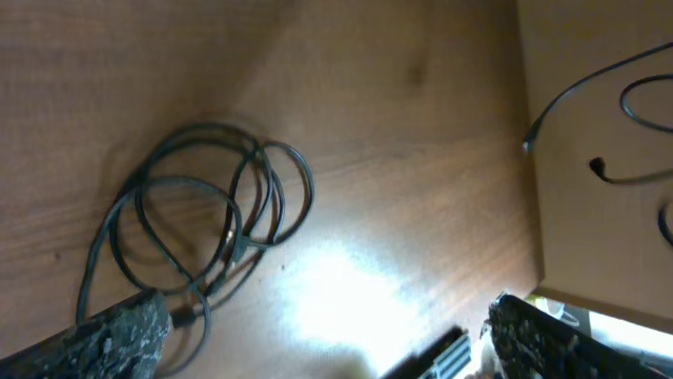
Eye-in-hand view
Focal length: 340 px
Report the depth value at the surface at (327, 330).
43.4 centimeters.
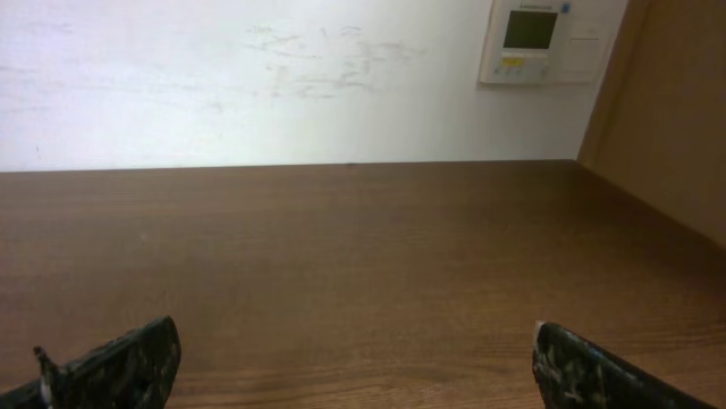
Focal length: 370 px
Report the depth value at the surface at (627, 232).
48.8 centimeters.
